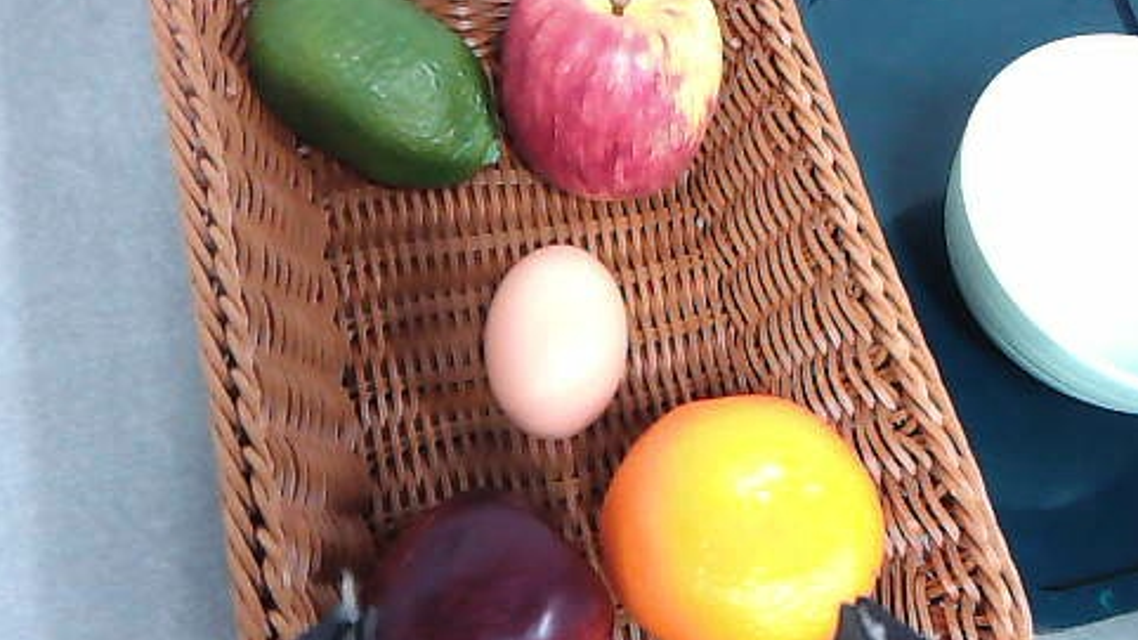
If the apple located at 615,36 tows the green fruit located at 357,69 behind it, which way is the pair heading in the image, right or left?
=> Right.
Would cropping away the right half of this picture keep the part of the basket located at 341,289 in view?
=> Yes.
Of the two ends of the x-interval covering the apple and the green fruit located at 357,69, which, right or left, is set by the green fruit located at 357,69?
=> Left.
To place a cup beside the orange located at 740,518 on the side away from the egg located at 556,320, should it go left or right of the orange located at 740,518 in the image?
=> Right.
